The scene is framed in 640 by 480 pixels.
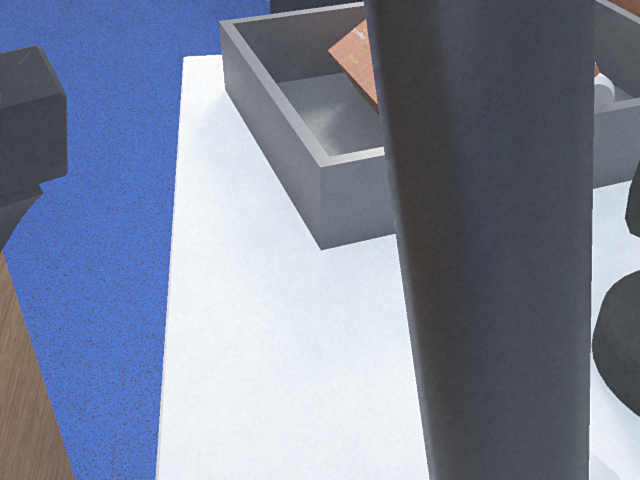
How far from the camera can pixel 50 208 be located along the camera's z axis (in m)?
2.293

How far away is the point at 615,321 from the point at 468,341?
1.062 feet

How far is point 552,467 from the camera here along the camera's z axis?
0.694ft

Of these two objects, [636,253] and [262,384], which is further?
[636,253]

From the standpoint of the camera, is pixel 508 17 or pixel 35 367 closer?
pixel 508 17

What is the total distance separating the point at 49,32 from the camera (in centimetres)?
339.3

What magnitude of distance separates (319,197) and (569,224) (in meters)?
0.397

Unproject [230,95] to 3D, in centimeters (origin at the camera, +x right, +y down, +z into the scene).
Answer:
(-9.3, -15.0, 79.9)

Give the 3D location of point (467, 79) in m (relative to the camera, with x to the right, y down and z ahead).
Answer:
(0.029, -0.032, 0.154)

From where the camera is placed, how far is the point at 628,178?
66.9 cm

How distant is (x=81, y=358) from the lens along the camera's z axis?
1.796 m

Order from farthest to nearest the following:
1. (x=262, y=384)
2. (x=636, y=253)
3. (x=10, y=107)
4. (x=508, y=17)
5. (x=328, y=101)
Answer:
1. (x=328, y=101)
2. (x=636, y=253)
3. (x=262, y=384)
4. (x=10, y=107)
5. (x=508, y=17)

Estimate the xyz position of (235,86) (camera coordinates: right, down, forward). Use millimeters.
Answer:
(-84, -153, 766)

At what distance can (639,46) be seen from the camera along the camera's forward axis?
0.770 meters

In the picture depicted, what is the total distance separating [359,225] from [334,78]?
0.955 feet

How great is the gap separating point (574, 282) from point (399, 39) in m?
0.073

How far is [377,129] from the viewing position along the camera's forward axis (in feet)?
2.435

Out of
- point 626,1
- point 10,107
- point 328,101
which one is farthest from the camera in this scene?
point 626,1

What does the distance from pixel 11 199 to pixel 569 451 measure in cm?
26.5

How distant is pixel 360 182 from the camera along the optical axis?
1.869 feet

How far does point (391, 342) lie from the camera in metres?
0.514

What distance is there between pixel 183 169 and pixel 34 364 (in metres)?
0.598

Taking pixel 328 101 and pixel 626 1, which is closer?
pixel 328 101
